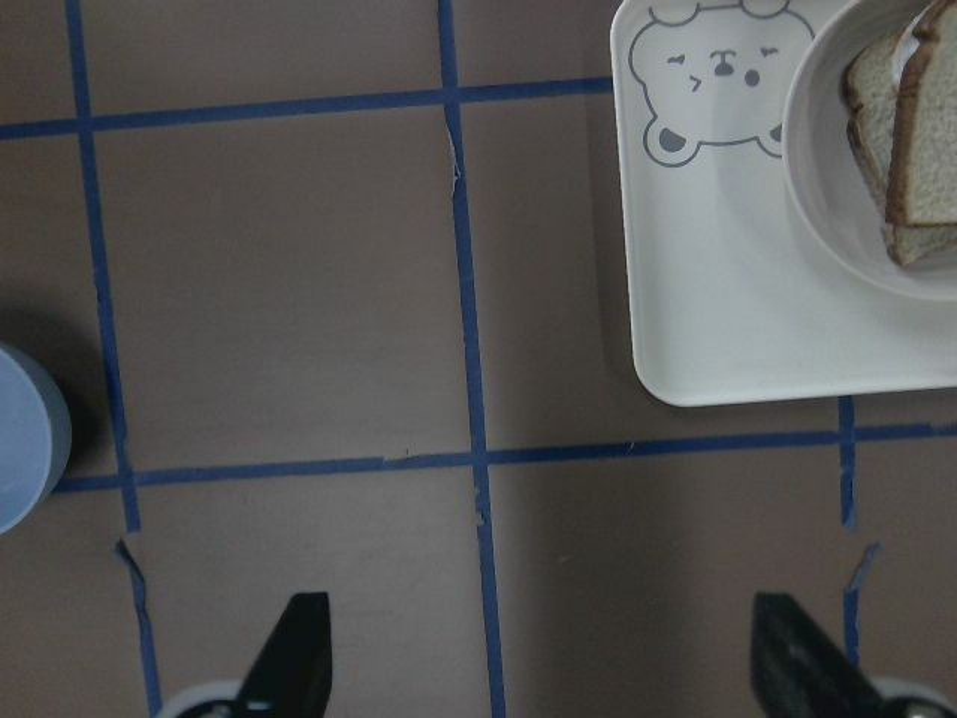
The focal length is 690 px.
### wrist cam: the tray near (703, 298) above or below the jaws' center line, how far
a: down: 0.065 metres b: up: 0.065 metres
b

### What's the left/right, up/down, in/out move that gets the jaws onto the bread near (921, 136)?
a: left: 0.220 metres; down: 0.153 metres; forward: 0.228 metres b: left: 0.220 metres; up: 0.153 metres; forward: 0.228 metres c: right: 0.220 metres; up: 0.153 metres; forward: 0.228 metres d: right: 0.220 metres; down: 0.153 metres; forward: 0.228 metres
c

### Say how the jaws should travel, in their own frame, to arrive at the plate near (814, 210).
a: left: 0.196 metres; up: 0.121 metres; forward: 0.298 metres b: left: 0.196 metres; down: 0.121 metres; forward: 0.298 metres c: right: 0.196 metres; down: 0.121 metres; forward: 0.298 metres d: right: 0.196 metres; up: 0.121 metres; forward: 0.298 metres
d

